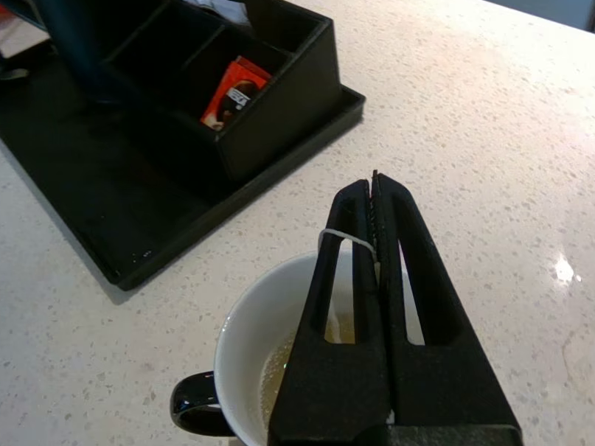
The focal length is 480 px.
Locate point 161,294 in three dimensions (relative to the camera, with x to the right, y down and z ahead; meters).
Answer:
(-0.091, 0.048, 0.330)

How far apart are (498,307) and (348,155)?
16.5cm

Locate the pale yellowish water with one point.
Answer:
[279, 368]

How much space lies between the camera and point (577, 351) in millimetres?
254

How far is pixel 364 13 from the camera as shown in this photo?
1.641 ft

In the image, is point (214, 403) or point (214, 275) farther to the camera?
point (214, 275)

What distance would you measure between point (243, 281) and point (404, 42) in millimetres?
292

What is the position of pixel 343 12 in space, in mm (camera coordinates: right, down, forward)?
(50, -228, 509)

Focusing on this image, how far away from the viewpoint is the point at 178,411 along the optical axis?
0.204 m

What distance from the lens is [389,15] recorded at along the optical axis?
1.611ft

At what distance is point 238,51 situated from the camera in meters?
0.378

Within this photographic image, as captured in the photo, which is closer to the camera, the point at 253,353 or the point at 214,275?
the point at 253,353

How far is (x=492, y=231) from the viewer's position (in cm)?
31.4

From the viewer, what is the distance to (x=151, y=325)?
1.039 feet

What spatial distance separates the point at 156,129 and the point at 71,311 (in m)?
0.151

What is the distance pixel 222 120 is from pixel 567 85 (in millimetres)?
291

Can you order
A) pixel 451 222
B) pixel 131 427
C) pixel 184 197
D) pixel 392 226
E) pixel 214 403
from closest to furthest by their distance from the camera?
pixel 392 226 < pixel 214 403 < pixel 131 427 < pixel 451 222 < pixel 184 197

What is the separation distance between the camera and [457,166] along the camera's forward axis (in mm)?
353
